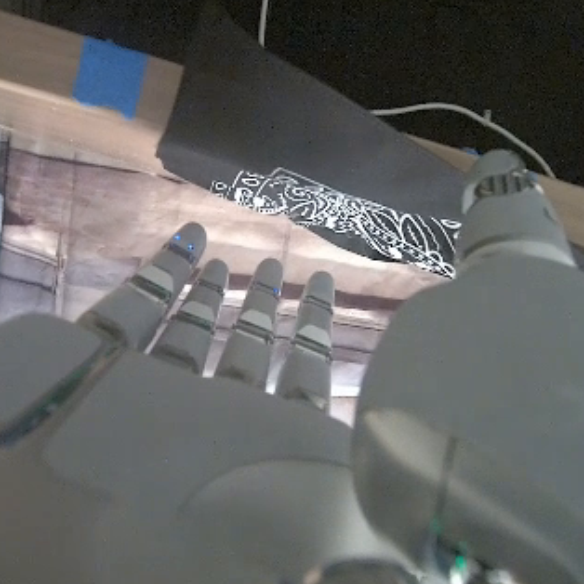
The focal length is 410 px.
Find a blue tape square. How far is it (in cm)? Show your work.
Position in the image: (112, 75)
Edges: (78, 71), (142, 84)
Size in pixels = sqrt((142 - 78)^2 + (84 - 71)^2) = 65 px
True size: about 2.5 cm
Distance = focal length * true size / size in pixels = 410 * 2.5 / 65 = 15.8 cm
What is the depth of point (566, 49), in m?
0.86
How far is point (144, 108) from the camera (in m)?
0.16
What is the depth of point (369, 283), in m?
0.93
